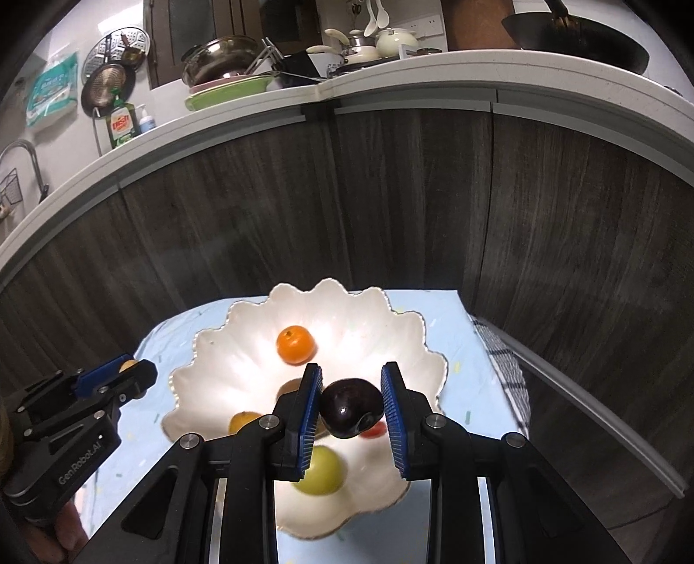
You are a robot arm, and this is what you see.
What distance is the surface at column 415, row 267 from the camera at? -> 493 millimetres.
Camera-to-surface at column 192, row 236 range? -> 464 millimetres.
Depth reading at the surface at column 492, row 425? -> 209 millimetres.
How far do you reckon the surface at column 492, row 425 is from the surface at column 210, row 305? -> 467 millimetres.
